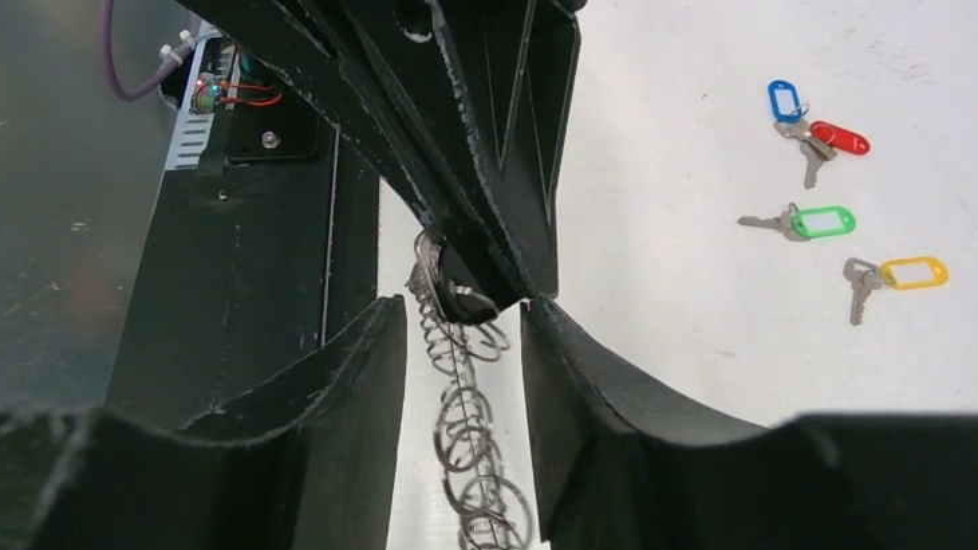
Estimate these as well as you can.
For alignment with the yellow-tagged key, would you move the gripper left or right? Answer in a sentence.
With the gripper as reference, the yellow-tagged key sits to the right.

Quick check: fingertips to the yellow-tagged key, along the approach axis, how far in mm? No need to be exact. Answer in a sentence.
Looking down the gripper's axis, the fingertips are behind the yellow-tagged key by 164 mm.

